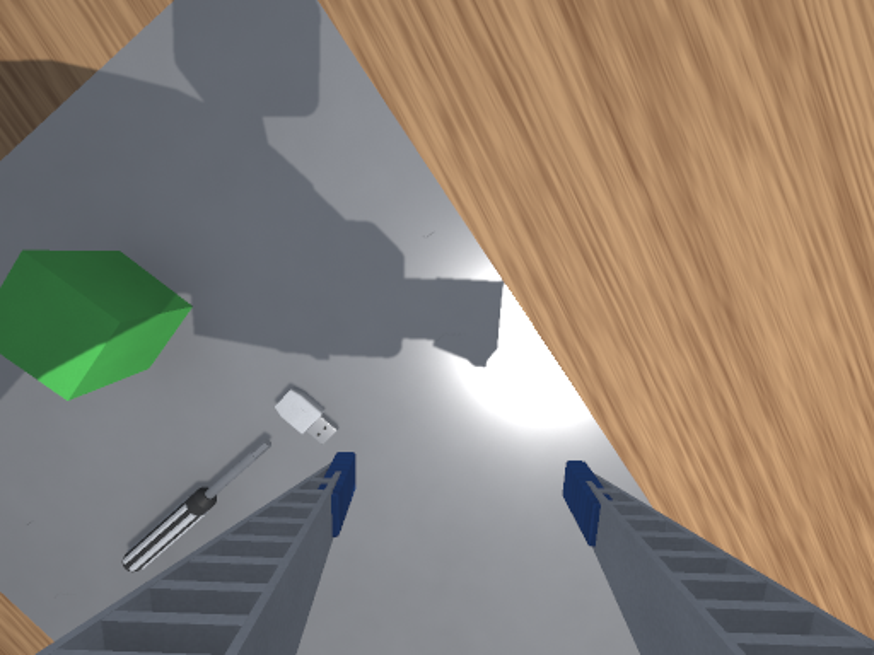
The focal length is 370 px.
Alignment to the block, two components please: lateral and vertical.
You'd go 6 in left and 2 in up.
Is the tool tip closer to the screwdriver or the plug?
It's the plug that's closer.
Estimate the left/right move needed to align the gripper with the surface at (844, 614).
For the surface at (844, 614): 9 in right.
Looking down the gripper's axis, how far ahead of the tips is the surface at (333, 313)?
About 3 in along the axis.
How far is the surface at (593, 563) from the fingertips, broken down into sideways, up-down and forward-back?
Should be 3 in right, 4 in down and 3 in forward.
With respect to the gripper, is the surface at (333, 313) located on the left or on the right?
I'm going with left.
